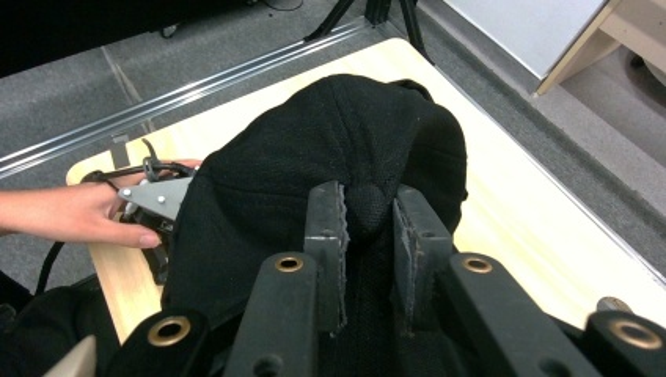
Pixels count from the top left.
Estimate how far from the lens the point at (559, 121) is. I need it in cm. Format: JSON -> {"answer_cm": 138.4}
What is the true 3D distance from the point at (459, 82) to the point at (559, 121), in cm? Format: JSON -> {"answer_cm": 43.3}
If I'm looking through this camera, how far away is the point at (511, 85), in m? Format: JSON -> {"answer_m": 1.475}
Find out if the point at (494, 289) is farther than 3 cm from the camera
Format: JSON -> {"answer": true}
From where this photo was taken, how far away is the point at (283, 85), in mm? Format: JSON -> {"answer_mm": 568}
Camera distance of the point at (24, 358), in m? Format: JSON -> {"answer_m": 0.412}
